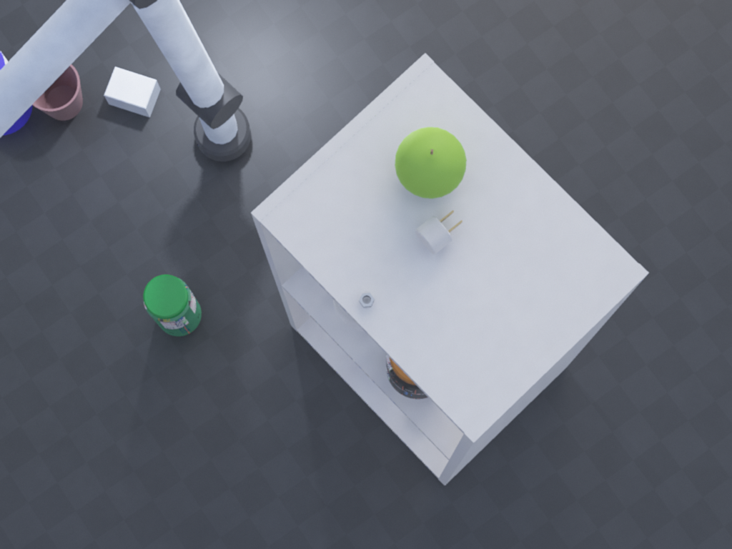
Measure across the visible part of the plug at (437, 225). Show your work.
Real span ≈ 2.9 cm
Endpoints: (430, 217), (450, 241)
Apparent span = √((450 - 430)² + (241 - 217)²) = 31 px
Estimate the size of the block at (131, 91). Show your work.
Real span ≈ 7.0 cm
Endpoints: (108, 84), (156, 99)
Apparent span = √((156 - 108)² + (99 - 84)²) = 50 px
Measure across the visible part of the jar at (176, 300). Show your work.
Real span ≈ 5.9 cm
Endpoints: (153, 319), (190, 291)
Apparent span = √((190 - 153)² + (319 - 291)²) = 46 px
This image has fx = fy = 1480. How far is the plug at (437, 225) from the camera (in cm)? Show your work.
Distance = focal length · real span / apparent span = 1480 · 2.9 / 31 = 138.5 cm
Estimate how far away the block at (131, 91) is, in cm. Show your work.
Distance = focal length · real span / apparent span = 1480 · 7.0 / 50 = 207.2 cm
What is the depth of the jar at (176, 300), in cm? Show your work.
Distance = focal length · real span / apparent span = 1480 · 5.9 / 46 = 189.8 cm
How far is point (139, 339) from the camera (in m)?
2.051
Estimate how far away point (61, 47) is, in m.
1.478
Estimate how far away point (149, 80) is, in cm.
208.3
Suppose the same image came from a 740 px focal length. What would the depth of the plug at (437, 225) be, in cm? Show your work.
Distance = focal length · real span / apparent span = 740 · 2.9 / 31 = 69.2 cm
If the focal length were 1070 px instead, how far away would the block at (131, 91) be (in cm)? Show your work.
Distance = focal length · real span / apparent span = 1070 · 7.0 / 50 = 149.8 cm
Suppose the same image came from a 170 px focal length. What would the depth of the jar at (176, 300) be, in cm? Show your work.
Distance = focal length · real span / apparent span = 170 · 5.9 / 46 = 21.8 cm
